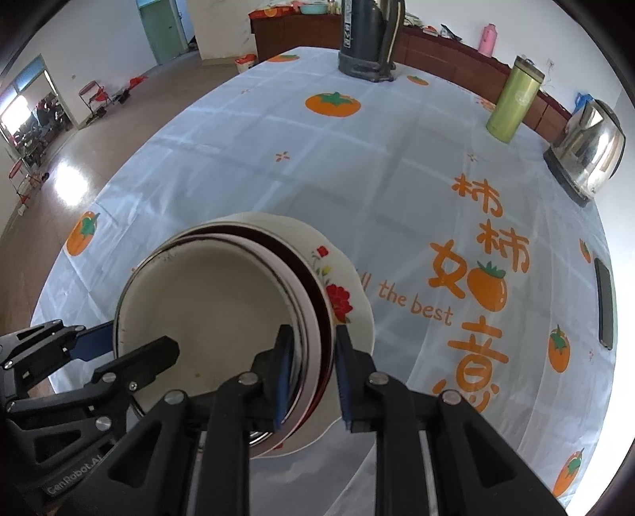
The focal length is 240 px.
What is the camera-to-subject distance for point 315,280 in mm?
115

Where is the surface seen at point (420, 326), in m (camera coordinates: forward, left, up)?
(0.187, -0.093, -0.046)

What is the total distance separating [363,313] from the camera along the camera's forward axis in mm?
154

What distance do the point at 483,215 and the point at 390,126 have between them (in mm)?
182

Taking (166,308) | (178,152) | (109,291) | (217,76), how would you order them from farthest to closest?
1. (217,76)
2. (178,152)
3. (109,291)
4. (166,308)

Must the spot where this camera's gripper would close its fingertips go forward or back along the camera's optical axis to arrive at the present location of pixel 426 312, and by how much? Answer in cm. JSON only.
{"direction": "forward", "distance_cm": 6.2}

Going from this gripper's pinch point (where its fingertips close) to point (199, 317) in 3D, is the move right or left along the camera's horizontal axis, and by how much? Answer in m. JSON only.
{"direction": "left", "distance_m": 0.070}

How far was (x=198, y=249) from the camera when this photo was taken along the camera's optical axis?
0.120m

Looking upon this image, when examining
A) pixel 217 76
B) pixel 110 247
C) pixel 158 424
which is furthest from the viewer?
pixel 217 76

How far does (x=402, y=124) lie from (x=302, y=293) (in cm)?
33.1

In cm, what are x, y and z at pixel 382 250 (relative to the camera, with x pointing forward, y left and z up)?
(21.6, -6.6, 1.9)

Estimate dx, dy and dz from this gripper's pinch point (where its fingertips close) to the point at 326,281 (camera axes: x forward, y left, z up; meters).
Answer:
(0.040, -0.010, 0.030)

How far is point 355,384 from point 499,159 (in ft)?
1.389

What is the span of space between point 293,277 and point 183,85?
366.3 cm

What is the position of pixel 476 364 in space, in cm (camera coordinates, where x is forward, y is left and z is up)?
(16.9, -14.9, -8.3)

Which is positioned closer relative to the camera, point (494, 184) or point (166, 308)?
point (166, 308)

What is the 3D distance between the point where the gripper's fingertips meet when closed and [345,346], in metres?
0.034

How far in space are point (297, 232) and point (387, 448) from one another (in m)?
0.150

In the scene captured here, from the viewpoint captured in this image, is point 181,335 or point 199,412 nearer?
point 199,412

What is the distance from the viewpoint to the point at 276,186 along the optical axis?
25.0cm

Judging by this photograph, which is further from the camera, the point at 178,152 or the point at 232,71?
the point at 232,71

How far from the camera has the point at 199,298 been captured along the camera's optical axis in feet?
0.452

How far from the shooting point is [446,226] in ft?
0.739

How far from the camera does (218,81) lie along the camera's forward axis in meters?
2.095

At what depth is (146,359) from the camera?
0.318ft

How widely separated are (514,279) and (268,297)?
25.8 cm

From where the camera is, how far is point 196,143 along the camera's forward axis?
0.974ft
